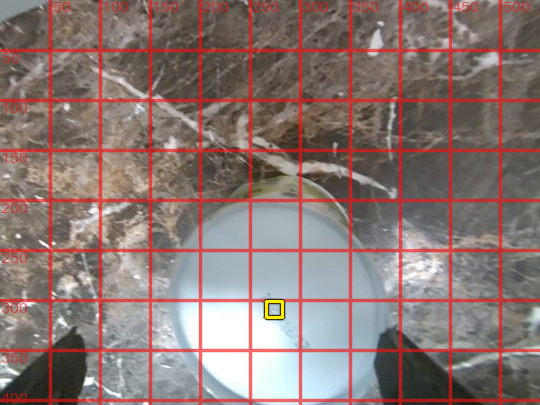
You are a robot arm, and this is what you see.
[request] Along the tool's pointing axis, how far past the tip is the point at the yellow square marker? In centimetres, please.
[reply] approx. 1.3 centimeters
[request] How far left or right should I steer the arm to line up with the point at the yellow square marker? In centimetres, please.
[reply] right: 1.5 centimeters
